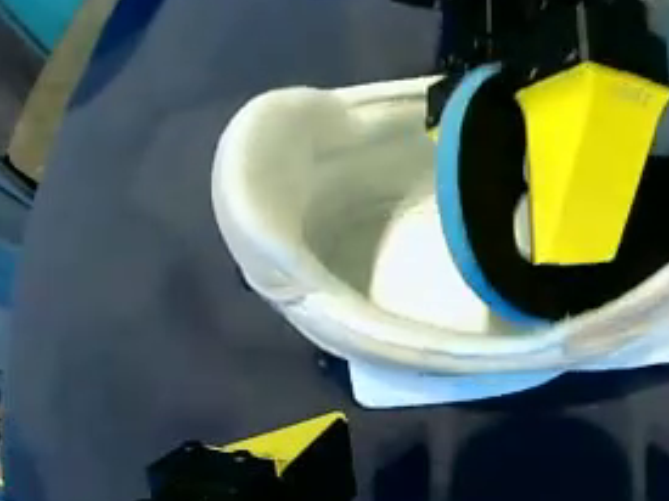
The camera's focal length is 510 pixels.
Tell me the distance from the viewpoint to the spot at <497, 361>. The camera sees the spot at <497, 361> at a depth of 110 mm.
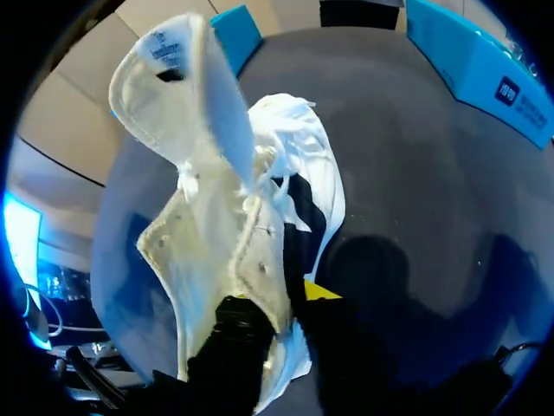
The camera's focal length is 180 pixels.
Tell me the distance from the viewpoint to the spot at <404, 93>. The camera sees the spot at <404, 93> at a depth of 179 mm.
